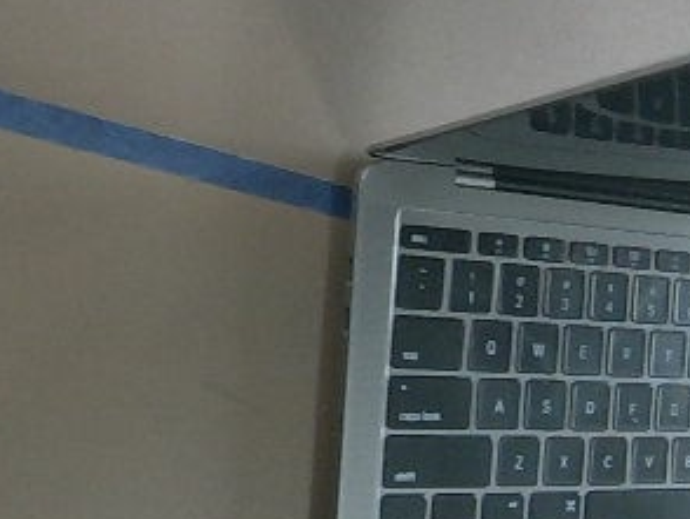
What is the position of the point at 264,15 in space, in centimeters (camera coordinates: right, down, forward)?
(-2.4, -7.1, 31.9)

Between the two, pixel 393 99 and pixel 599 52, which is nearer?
pixel 393 99

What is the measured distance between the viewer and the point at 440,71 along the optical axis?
35.0 centimetres

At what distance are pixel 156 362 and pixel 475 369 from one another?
10.8 centimetres

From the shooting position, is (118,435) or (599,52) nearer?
(118,435)

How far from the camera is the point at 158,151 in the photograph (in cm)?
30.4

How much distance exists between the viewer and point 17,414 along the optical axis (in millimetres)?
284

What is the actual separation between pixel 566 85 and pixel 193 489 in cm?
18.3

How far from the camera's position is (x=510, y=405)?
36.2 centimetres

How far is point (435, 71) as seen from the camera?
1.147 ft

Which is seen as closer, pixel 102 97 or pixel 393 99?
pixel 102 97

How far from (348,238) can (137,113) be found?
0.076m

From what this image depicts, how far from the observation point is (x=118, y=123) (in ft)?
0.976

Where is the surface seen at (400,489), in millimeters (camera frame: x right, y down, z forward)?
(17, 72, 342)

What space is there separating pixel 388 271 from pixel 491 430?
0.216 feet

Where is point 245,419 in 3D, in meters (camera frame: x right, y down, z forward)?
(-0.029, 0.047, 0.318)

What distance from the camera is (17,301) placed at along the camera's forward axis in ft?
0.932

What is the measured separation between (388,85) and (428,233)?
47mm

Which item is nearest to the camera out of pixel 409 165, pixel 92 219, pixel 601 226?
pixel 92 219

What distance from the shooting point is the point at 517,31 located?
365 mm

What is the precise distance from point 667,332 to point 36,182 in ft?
0.748

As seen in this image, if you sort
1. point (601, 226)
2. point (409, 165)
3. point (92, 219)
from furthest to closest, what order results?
point (601, 226), point (409, 165), point (92, 219)

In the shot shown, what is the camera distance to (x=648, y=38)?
394mm
